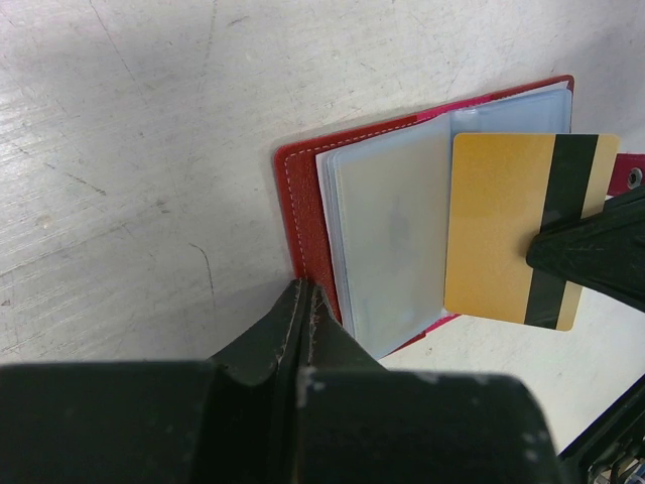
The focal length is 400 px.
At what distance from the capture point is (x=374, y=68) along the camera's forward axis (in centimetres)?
14.1

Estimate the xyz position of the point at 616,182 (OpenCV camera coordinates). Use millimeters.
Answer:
(140, -30, 185)

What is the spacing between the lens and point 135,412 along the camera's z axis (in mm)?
31

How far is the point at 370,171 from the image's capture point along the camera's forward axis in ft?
0.476

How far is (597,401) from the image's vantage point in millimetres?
330

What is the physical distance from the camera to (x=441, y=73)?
0.156m

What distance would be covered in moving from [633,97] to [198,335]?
0.865ft

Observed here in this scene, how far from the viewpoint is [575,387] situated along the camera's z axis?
0.301 m

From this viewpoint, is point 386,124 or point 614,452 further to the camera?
point 614,452

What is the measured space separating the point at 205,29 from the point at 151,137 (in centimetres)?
3.4

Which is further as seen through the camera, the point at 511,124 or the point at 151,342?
the point at 511,124

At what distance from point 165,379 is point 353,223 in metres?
0.119

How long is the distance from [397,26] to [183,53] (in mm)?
76

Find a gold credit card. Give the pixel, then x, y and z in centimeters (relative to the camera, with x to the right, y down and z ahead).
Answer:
(499, 237), at (7.4, -0.4, 16.3)

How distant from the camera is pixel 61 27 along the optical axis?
0.097m

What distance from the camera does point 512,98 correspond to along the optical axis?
0.568ft

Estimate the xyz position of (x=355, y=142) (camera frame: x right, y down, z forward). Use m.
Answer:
(0.012, -0.037, 0.141)
